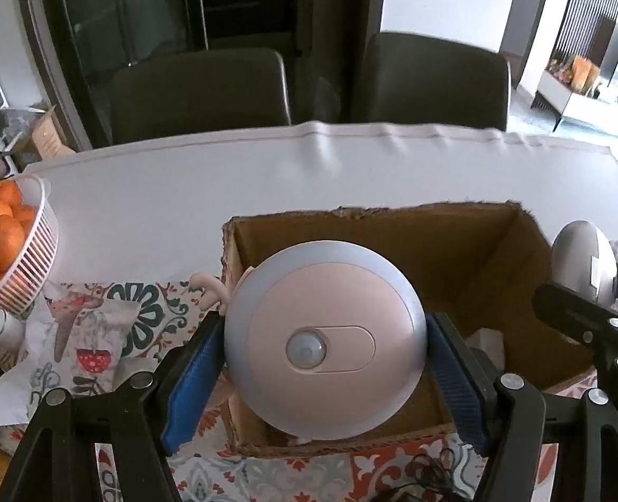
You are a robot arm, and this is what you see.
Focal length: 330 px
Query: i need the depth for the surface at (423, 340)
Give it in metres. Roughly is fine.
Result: Around 0.10 metres.
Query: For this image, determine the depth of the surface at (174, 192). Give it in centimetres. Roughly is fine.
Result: Close to 44 centimetres.
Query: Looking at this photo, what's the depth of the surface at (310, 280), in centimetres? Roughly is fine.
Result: 10 centimetres or so.
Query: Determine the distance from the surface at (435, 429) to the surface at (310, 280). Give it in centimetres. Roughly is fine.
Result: The distance is about 11 centimetres.
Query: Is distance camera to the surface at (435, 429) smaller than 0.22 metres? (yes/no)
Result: Yes.
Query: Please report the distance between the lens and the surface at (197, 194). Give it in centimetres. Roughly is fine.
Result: It's about 44 centimetres away.
